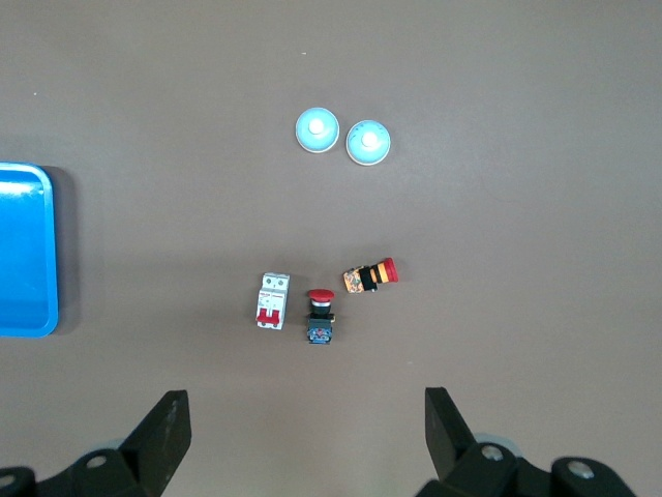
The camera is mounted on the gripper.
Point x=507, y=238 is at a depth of 60.5 cm.
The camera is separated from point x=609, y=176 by 59.0 cm.
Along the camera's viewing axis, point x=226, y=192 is 60.5 cm out.
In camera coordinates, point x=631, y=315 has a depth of 61.6 cm.
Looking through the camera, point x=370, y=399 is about 64.2 cm away.
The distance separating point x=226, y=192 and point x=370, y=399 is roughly 39.7 cm.
